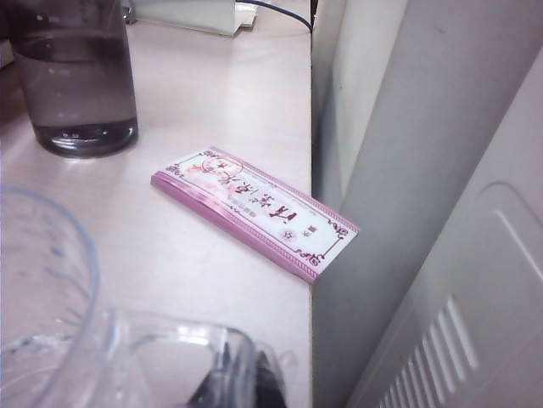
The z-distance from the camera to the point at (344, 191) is 0.315 m.
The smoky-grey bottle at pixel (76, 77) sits 0.240 m from the camera.
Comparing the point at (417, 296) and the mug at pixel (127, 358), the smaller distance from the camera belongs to the mug at pixel (127, 358).
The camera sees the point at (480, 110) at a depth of 0.250 m.
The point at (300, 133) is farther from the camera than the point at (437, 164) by 0.068 m.
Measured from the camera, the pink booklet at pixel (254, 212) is 0.242 m away.
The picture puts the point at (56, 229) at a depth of 0.211 m.
